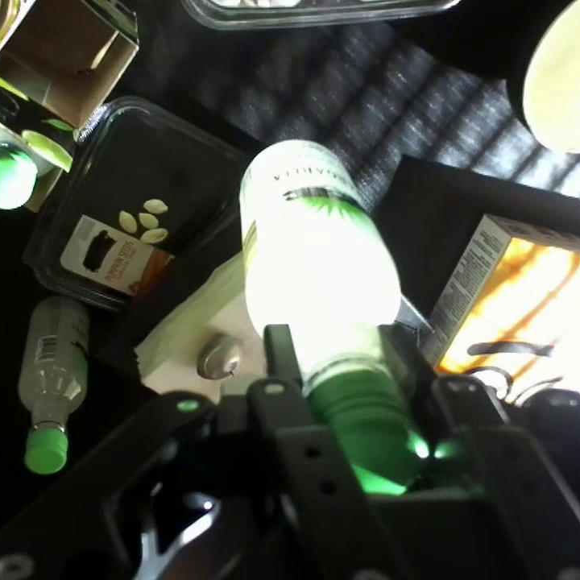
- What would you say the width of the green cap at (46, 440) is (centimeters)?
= 2.5
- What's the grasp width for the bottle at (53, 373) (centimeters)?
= 4.8
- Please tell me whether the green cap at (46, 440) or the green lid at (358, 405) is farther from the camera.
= green cap
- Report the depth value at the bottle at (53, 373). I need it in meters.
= 0.437
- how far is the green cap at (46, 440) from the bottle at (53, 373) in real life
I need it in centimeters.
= 6.4
